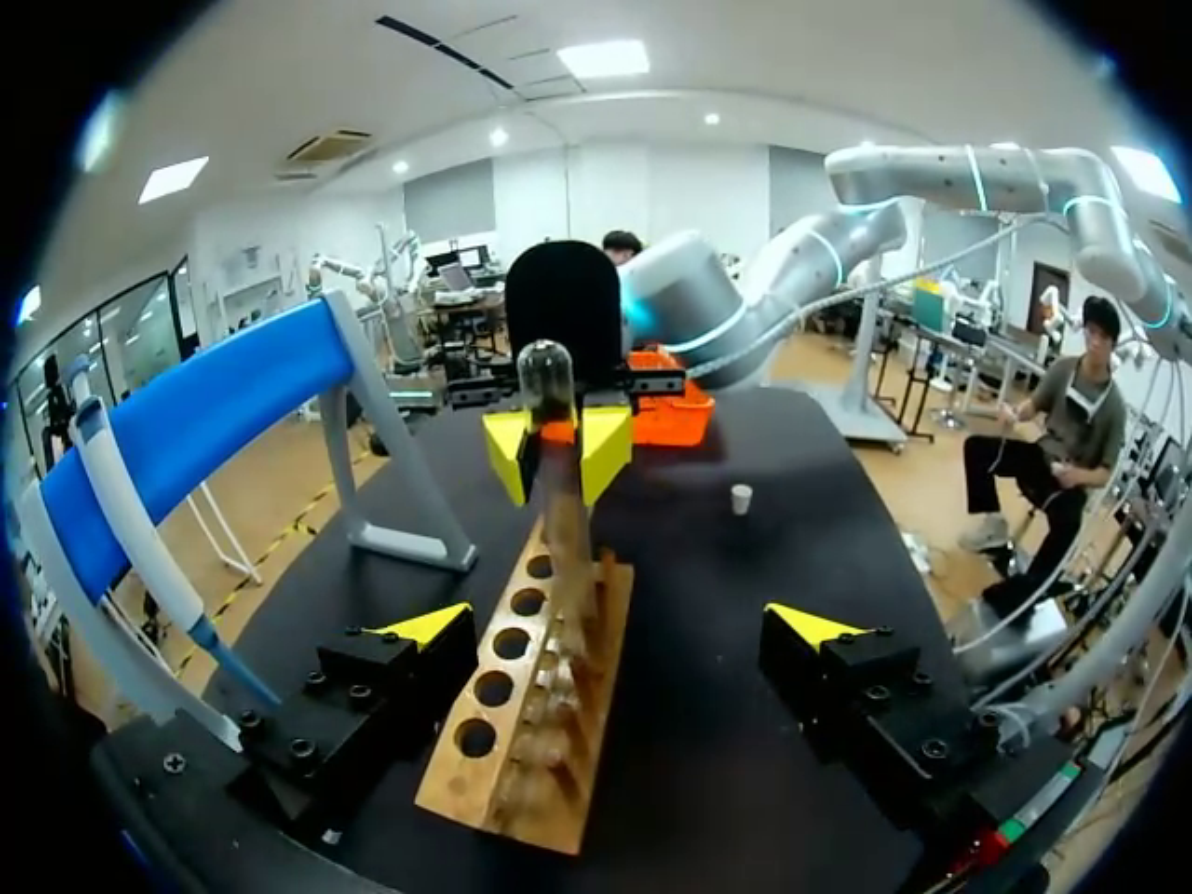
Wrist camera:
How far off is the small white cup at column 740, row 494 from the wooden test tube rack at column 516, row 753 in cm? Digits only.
32.2

